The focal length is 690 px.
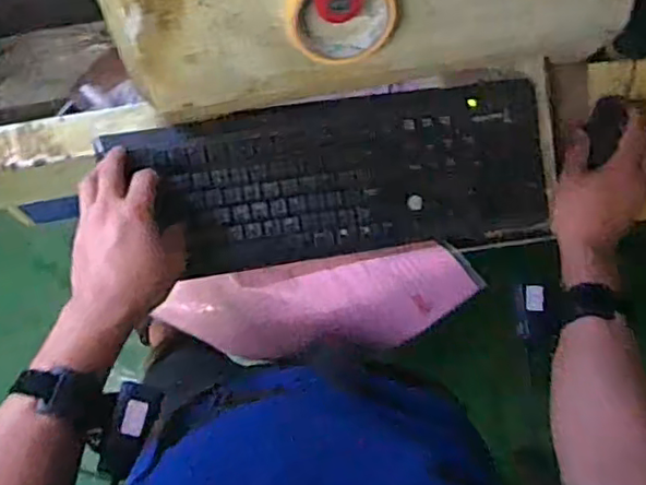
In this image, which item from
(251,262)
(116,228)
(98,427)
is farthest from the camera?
(251,262)

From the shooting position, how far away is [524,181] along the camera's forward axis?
2.372 feet

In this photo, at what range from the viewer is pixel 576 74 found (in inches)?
29.44

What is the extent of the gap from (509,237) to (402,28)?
244 millimetres

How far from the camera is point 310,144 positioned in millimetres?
687

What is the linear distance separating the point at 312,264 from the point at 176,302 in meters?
0.15

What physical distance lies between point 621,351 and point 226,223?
1.245ft

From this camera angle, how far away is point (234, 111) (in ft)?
2.18

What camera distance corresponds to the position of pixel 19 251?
5.098 feet

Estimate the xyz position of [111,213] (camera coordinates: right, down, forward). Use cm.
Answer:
(-18.0, -2.5, 58.5)

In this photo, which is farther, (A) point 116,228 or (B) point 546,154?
(B) point 546,154

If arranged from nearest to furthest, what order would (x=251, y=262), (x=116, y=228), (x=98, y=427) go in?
(x=98, y=427), (x=116, y=228), (x=251, y=262)

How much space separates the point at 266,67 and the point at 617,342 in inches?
15.44

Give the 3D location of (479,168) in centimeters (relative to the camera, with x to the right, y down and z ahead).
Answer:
(16.4, -7.7, 71.7)

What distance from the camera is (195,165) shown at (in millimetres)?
673

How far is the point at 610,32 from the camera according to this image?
655mm

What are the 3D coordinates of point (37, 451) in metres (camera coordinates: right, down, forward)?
(-0.192, 0.141, 0.462)

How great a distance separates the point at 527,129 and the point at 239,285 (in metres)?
0.34

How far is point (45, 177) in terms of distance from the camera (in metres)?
0.77

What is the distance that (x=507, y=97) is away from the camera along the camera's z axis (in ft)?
2.35

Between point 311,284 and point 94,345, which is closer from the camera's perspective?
point 94,345

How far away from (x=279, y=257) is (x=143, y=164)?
0.16 meters

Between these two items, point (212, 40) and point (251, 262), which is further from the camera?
point (251, 262)
